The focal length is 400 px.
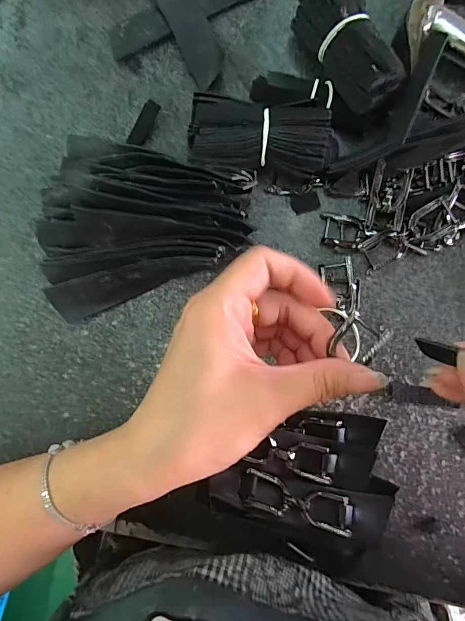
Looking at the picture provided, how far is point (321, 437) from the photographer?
26.9 cm

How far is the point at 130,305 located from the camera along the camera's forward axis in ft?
0.937

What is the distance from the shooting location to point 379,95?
9.84 inches

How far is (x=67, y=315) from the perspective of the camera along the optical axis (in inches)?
11.13

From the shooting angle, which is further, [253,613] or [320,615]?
[320,615]

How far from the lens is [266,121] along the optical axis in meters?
0.256

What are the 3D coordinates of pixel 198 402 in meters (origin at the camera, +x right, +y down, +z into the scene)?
(-0.015, 0.040, 0.173)

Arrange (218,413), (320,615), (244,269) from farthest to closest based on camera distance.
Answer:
(320,615)
(244,269)
(218,413)

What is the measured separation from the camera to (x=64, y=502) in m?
0.193

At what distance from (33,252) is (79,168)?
70 millimetres

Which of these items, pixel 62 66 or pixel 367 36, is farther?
pixel 62 66

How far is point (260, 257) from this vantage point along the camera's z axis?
19.7 cm

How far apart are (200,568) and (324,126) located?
0.899 feet

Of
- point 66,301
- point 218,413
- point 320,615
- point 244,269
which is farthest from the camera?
point 66,301

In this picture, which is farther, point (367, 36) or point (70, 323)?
point (70, 323)

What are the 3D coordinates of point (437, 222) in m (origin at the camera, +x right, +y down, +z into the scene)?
(0.140, -0.060, 0.274)

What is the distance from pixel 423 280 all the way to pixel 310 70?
16.9 centimetres

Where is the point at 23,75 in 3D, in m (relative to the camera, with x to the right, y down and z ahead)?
(-0.155, -0.173, 0.296)

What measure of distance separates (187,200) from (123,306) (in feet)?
0.289

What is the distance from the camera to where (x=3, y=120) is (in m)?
0.294

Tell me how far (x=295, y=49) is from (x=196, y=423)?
27.1 cm

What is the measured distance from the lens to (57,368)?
28.5 cm

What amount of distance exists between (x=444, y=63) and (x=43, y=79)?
0.291 m
